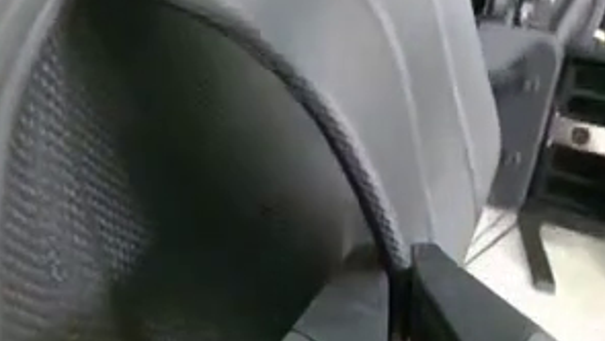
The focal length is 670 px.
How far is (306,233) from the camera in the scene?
136 millimetres

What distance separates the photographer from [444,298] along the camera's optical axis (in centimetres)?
8.4

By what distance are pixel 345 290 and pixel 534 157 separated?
4.83 inches

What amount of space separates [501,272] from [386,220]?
2514mm

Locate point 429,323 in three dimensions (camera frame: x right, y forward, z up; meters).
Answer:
(0.016, 0.083, -0.019)

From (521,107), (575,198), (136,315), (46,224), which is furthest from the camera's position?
(575,198)

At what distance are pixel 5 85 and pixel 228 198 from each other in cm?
5.3

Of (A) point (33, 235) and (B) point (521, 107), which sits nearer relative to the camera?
(A) point (33, 235)

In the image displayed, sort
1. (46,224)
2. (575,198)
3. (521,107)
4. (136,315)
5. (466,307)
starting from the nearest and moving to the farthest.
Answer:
1. (466,307)
2. (46,224)
3. (136,315)
4. (521,107)
5. (575,198)

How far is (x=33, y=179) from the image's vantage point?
10.0 cm

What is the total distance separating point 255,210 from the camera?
0.14m

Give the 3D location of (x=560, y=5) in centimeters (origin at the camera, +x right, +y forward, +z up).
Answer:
(9.8, 24.6, 6.2)

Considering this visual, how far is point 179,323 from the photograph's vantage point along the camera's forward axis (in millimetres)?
133

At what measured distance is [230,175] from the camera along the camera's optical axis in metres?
0.14

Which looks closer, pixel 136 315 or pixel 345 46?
pixel 345 46

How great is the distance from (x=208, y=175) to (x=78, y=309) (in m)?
0.04

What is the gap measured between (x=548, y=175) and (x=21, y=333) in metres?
0.17

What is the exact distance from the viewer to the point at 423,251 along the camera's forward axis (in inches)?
4.01

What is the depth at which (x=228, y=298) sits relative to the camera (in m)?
0.14

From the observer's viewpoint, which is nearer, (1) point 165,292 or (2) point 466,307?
(2) point 466,307

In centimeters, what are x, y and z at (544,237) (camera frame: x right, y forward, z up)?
(103.3, 280.0, -28.2)

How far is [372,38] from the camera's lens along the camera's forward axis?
4.04 inches

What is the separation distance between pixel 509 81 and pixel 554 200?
54mm
